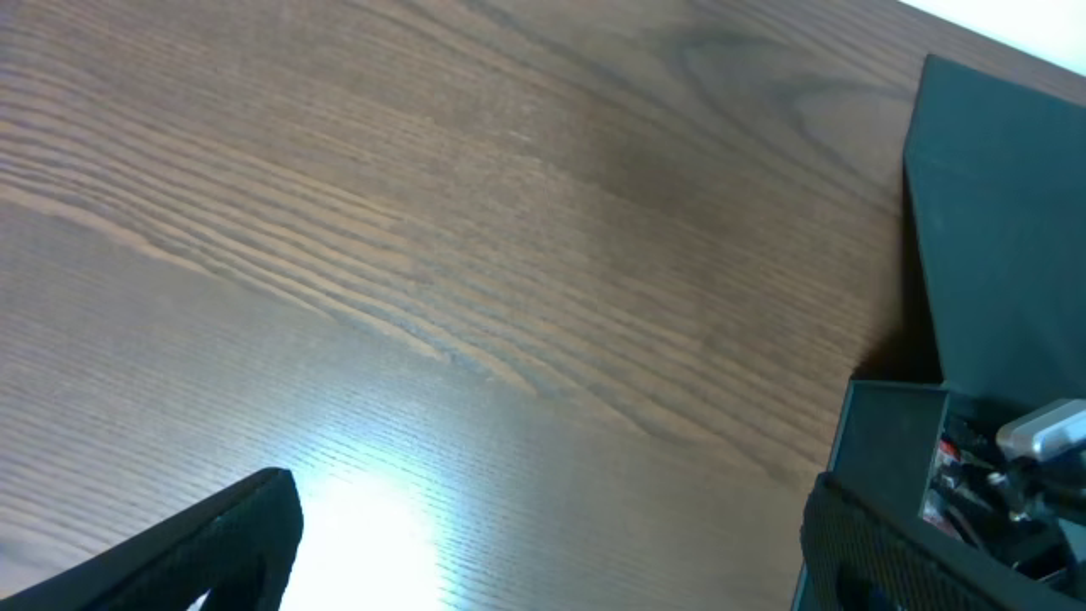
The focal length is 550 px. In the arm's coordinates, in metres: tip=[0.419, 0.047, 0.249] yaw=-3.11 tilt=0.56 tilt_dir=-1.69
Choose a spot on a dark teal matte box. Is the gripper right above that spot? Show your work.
Dark teal matte box: at (1003, 221)
Spot straight below the gripper: (505, 398)
Gap right in the picture: about 0.340 m
Gap up in the picture: about 0.121 m
Picture right, in the arm's axes = (cos(yaw), sin(yaw)) = (cos(-3.11), sin(-3.11)) = (-1.000, -0.032)
Picture up, in the arm's axes = (-sin(yaw), cos(yaw)) = (0.032, -1.000)
Move = gap right * picture right + gap up * picture up = 0.340 * (-1.000, -0.032) + 0.121 * (0.032, -1.000) = (-0.336, -0.132) m
Goal = tip + move = (0.419, 0.047) + (-0.336, -0.132) = (0.083, -0.085) m
Distance to move = sqrt((-0.336)^2 + (-0.132)^2) = 0.361 m
Lined up (within 0.02 m)? 0.361 >= 0.02, so no
